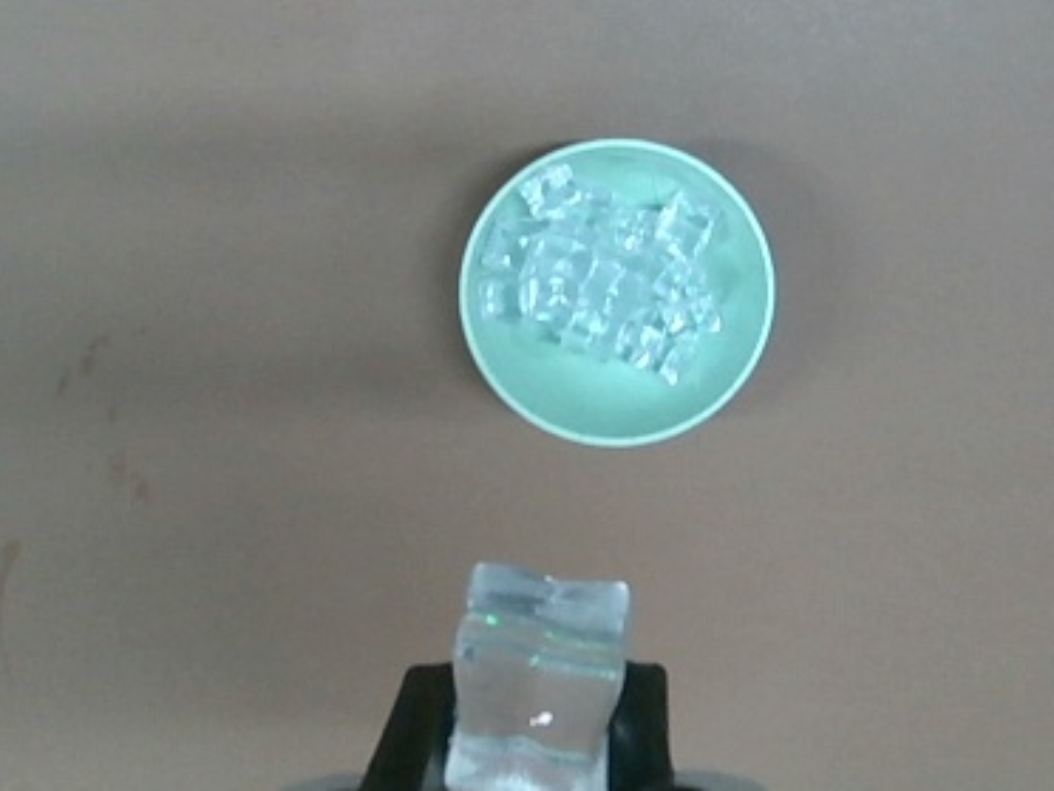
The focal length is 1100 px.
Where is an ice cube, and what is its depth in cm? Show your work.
Pixel: (545, 644)
Opposite edges: (454, 677), (620, 695)
Apparent size = √((620 - 454)² + (695 - 677)²) = 167 px
True size ≈ 2.2 cm
Distance = focal length × true size / apparent size = 1100 × 2.2 / 167 = 14.5 cm
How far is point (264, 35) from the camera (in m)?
0.488
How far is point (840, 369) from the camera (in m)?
0.533
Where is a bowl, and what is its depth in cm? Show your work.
Pixel: (593, 404)
Opposite edges: (460, 293), (774, 293)
Apparent size = 774 - 460 = 314 px
True size ≈ 13.6 cm
Distance = focal length × true size / apparent size = 1100 × 13.6 / 314 = 47.6 cm
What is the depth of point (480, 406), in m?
0.536
